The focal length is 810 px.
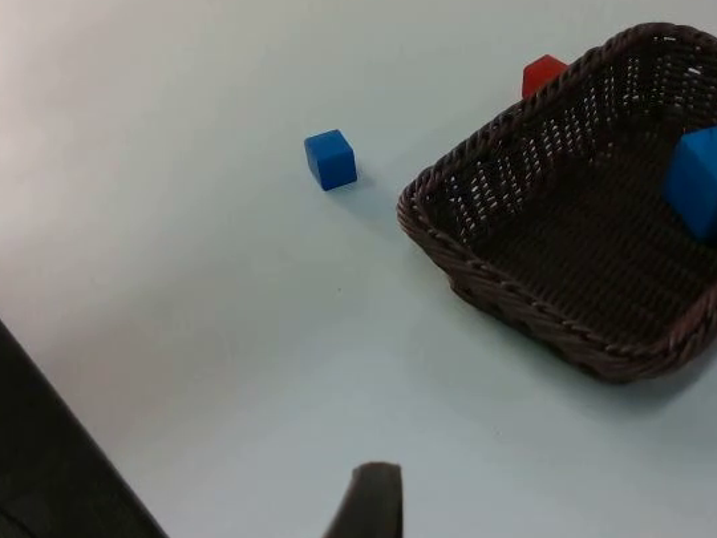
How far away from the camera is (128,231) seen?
57.6 cm

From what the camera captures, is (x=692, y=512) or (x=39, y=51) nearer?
(x=692, y=512)

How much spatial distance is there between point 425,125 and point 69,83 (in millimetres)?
310

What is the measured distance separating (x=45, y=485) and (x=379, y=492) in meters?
1.33

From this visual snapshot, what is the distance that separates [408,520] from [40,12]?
630 millimetres

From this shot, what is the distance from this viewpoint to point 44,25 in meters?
0.78

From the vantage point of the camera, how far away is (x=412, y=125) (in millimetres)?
644

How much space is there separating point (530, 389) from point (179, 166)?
32.2 centimetres

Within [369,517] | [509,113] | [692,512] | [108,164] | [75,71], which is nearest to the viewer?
[369,517]

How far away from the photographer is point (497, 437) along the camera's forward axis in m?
0.44

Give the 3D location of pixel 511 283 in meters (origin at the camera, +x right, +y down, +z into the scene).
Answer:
(0.083, 0.008, 0.434)

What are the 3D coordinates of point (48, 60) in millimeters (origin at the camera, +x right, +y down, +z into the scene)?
(-273, -184, 739)

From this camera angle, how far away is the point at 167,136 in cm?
65.2

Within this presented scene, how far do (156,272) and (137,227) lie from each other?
0.163ft

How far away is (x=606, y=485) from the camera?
0.41m

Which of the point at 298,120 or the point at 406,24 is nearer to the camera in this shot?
the point at 298,120

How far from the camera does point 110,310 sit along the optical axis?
52.4 centimetres

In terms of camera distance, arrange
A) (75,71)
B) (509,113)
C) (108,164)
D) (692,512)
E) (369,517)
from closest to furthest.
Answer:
(369,517)
(692,512)
(509,113)
(108,164)
(75,71)

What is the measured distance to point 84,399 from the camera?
0.48m

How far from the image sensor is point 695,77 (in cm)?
58.3

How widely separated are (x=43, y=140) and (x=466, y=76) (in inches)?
13.61

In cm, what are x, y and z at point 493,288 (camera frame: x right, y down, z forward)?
(7.4, 1.1, 44.0)

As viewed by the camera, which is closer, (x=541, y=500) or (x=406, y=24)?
(x=541, y=500)
